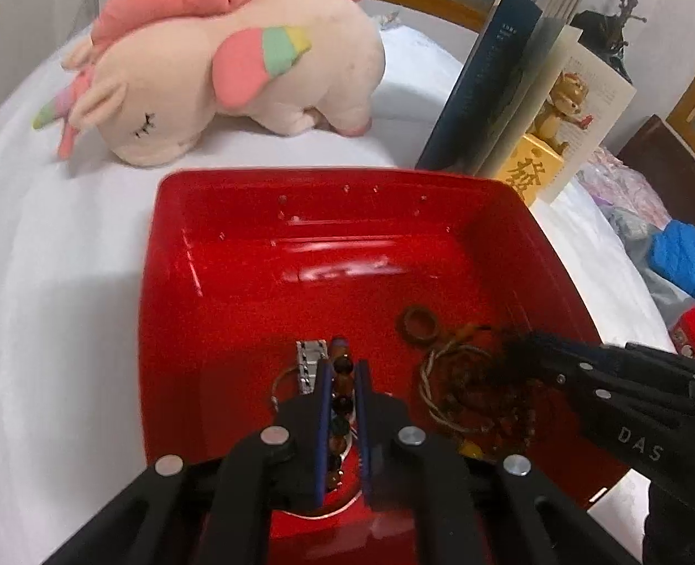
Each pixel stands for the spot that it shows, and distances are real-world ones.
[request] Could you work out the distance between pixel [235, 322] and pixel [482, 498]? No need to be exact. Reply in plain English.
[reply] The estimated distance from pixel [482, 498] to pixel [235, 322] is 170 millimetres.
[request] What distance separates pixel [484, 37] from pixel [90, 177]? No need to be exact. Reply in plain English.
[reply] Between pixel [484, 37] and pixel [90, 177], the distance is 349 millimetres.
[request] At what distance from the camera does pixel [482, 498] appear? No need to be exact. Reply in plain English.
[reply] From where the picture was taken, pixel [482, 498] is about 65 millimetres away.
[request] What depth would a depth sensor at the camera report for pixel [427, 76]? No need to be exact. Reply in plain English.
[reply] The z-distance from the camera to pixel [427, 76] is 549 millimetres.
